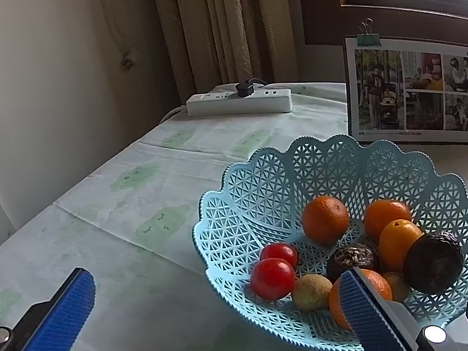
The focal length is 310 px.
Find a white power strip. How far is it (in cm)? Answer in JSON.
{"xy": [265, 101], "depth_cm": 49.9}
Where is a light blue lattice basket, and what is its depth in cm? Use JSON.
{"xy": [257, 206], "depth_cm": 26.4}
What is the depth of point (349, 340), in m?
0.145
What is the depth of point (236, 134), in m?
0.446
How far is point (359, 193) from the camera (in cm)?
26.7
